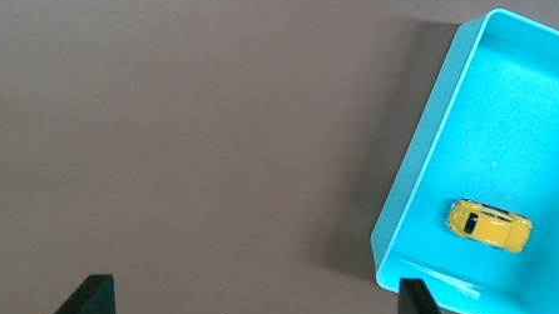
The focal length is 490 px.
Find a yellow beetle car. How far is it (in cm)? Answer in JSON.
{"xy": [488, 224], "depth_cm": 59.0}
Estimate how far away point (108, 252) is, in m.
0.624
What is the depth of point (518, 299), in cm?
61.4
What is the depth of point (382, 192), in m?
0.620
